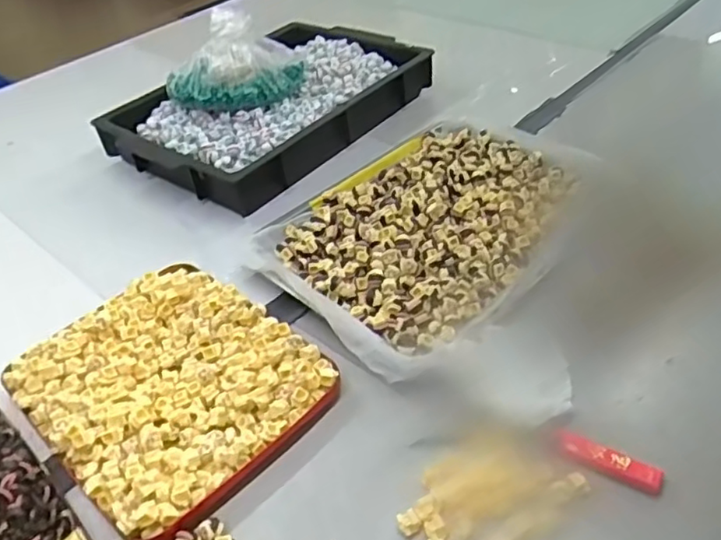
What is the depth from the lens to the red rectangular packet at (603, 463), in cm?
43.7
